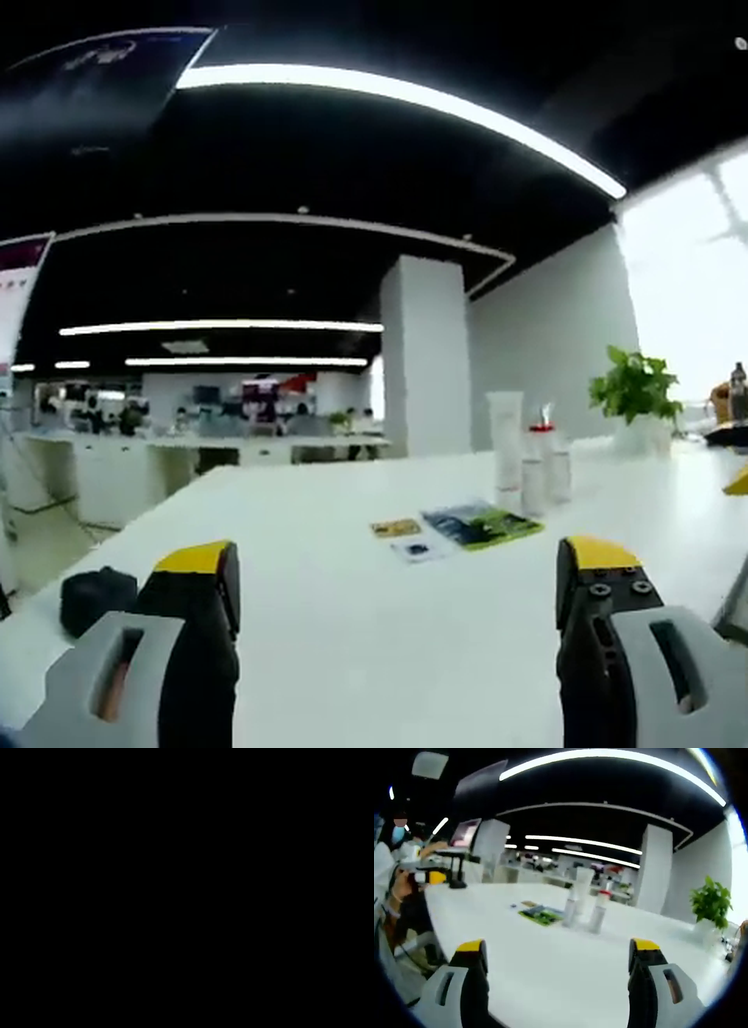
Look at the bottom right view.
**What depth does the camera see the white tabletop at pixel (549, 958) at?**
Close to 20.7 centimetres.

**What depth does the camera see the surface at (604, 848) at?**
Close to 443.6 centimetres.

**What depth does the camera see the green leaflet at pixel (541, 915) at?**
Close to 40.3 centimetres.

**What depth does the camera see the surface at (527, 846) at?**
Close to 491.6 centimetres.

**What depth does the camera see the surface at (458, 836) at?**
Close to 67.1 centimetres.

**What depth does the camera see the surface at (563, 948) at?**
Close to 25.0 centimetres.

